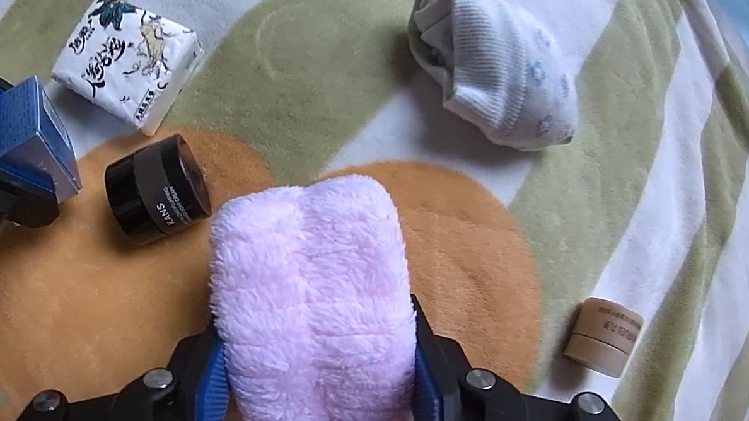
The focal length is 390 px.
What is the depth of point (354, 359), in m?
0.086
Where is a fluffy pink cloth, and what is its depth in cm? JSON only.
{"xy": [309, 278], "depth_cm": 9.2}
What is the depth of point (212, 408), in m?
0.076
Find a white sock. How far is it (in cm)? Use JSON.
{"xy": [481, 34], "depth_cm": 12.9}
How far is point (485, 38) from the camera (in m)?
0.129
